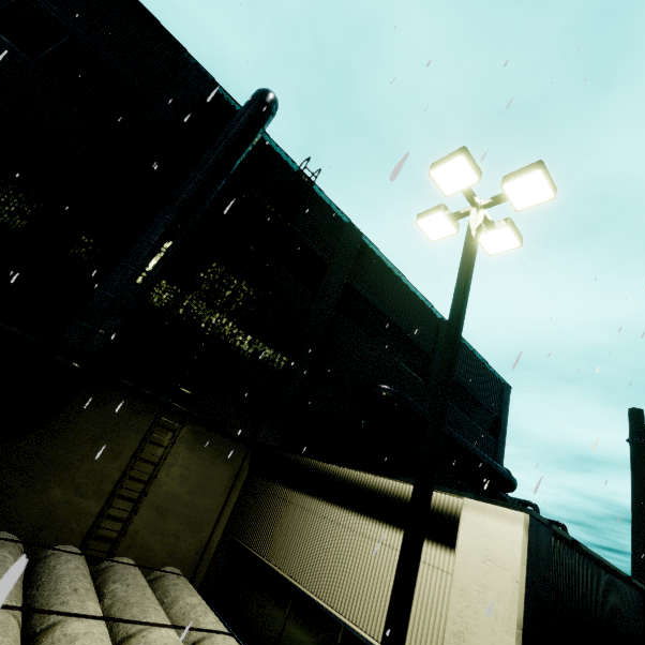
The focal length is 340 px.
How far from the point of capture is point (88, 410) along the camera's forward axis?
853 centimetres

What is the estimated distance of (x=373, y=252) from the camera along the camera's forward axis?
16404 mm

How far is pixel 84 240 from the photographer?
29.3 feet

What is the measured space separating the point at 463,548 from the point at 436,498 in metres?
0.96

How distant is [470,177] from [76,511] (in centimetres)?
1111

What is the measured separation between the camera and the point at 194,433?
1006 centimetres

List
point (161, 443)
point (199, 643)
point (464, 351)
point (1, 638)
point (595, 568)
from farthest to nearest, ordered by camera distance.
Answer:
point (464, 351) > point (161, 443) > point (595, 568) > point (199, 643) > point (1, 638)

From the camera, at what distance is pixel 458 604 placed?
4.91 metres

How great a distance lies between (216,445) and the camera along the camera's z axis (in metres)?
10.4

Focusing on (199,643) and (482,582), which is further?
(199,643)

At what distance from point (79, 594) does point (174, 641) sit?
5.18 feet

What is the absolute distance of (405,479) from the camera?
6.48 meters

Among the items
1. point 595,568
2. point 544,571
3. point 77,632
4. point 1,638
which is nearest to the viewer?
point 1,638

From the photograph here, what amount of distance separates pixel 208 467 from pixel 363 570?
5.60 meters

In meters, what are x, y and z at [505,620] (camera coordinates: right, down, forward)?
(2.35, 3.84, 4.46)

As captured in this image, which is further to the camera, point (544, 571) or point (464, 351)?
point (464, 351)

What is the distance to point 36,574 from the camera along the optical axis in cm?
574

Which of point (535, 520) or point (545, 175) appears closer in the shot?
point (535, 520)

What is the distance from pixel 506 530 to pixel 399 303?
42.2ft

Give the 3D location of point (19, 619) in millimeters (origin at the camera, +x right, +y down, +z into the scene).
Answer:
(-3789, 3713, 4396)

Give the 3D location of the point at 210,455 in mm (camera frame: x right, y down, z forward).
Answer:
(-3318, 3932, 10267)

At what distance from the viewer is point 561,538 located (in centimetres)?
574

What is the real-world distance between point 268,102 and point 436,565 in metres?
13.4
